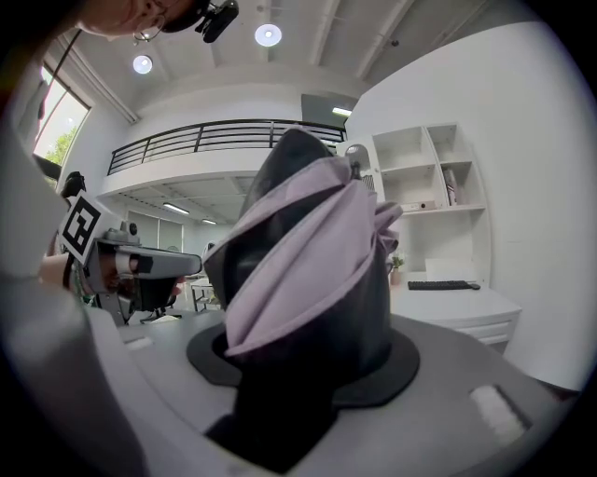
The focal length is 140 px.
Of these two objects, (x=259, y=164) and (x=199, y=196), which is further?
(x=199, y=196)

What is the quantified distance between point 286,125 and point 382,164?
232.6 centimetres

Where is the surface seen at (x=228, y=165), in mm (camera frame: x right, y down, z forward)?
(-1224, -1166, 2068)

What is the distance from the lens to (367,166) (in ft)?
2.939

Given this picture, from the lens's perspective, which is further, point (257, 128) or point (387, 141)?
point (257, 128)

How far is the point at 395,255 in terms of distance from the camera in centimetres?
85.6

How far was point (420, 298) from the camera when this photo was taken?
626 millimetres

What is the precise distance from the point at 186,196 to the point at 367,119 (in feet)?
15.051

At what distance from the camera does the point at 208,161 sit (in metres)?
2.013

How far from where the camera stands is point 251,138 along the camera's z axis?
2.301 meters

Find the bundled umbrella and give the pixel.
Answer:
[308,271]

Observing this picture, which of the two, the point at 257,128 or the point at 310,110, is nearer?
the point at 257,128

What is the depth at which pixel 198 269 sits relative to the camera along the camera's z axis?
15.8cm

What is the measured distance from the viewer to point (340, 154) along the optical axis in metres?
1.005

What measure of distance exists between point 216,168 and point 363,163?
7.441 feet

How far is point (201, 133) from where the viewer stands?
2132mm

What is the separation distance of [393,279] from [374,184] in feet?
2.319

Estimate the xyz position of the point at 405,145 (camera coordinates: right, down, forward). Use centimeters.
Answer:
(86.8, -74.1, 89.3)
